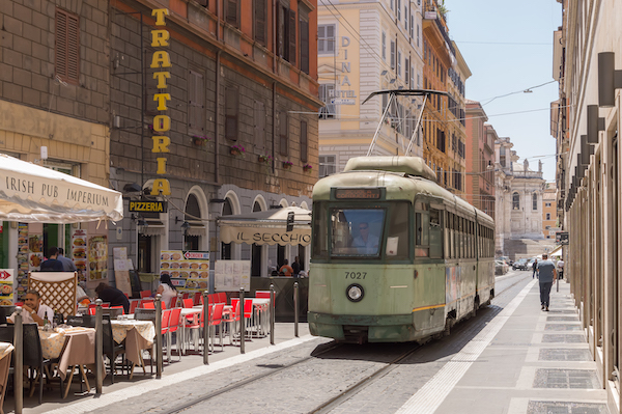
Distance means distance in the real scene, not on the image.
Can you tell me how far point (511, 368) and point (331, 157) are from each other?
33982 millimetres

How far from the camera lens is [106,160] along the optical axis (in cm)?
1953

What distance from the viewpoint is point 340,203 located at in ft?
47.6

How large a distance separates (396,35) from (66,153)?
36525mm

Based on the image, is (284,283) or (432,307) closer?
(432,307)

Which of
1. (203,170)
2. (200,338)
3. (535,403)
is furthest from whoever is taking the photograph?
(203,170)

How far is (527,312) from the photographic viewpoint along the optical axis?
2572 cm

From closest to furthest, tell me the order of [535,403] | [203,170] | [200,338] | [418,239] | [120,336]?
[535,403]
[120,336]
[418,239]
[200,338]
[203,170]

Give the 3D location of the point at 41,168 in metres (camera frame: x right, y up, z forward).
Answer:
(-3.22, 0.46, 10.45)

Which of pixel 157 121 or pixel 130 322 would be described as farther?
pixel 157 121

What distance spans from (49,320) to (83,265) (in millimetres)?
7826

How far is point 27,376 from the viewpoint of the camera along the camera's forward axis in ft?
35.5

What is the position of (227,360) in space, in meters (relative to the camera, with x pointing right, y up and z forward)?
(-1.34, -2.46, 14.01)

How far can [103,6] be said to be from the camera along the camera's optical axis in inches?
777

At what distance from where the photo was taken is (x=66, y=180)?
34.9 feet

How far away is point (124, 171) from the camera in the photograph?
20438 mm

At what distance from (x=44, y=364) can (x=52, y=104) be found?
8.66m

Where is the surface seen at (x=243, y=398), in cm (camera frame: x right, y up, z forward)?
(-79, -223, 1014)

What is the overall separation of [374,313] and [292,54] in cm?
2062

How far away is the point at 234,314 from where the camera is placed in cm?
1733

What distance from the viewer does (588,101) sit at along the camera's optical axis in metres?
15.3

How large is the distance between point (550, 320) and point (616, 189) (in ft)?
46.4

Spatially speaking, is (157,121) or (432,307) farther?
(157,121)
